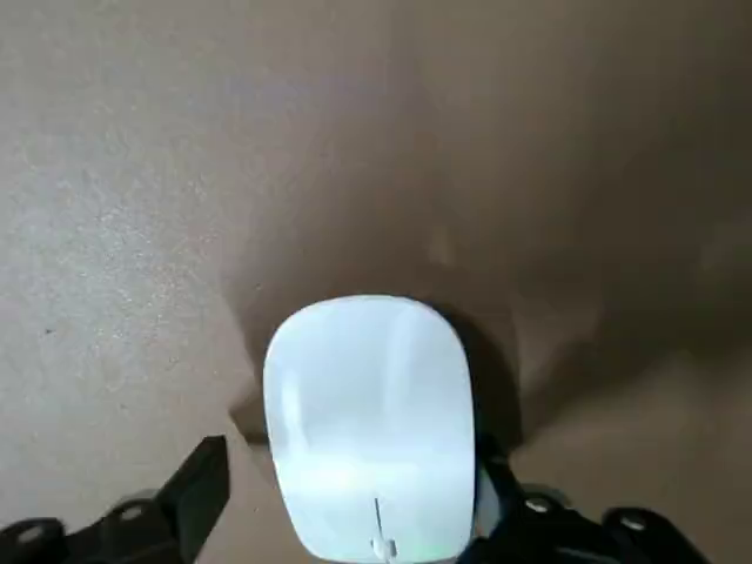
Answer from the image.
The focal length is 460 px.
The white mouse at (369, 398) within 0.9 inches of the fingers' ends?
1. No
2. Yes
1
